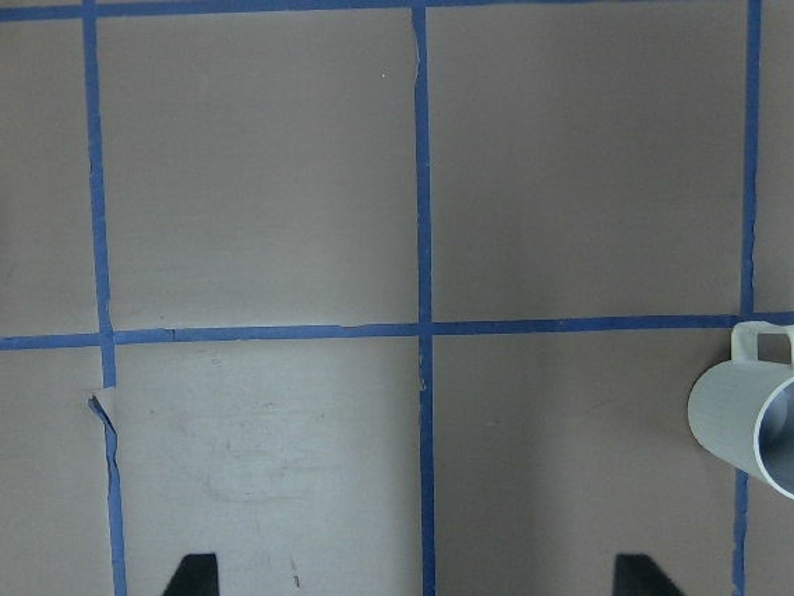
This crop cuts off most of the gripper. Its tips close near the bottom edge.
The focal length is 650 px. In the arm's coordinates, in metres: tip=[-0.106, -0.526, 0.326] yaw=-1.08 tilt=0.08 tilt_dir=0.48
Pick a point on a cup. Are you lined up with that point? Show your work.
Cup: pixel (754, 425)
Going straight down, the gripper lands at: (381, 398)
Offset right in the image ≈ 0.226 m
Offset up in the image ≈ -0.008 m
Image right, in the arm's axes = (cos(yaw), sin(yaw)) = (cos(-1.08), sin(-1.08)) = (0.471, -0.882)
Image up, in the arm's axes = (-sin(yaw), cos(yaw)) = (0.882, 0.471)
Move = offset right × image right + offset up × image up = 0.226 × (0.471, -0.882) + (-0.008) × (0.882, 0.471) = (0.099, -0.203) m
Goal = tip + move = (-0.106, -0.526) + (0.099, -0.203) = (-0.007, -0.729) m
Length of the move = √(0.099² + (-0.203)²) = 0.226 m
Lined up (within 0.02 m)? 0.226 ≥ 0.02, so no
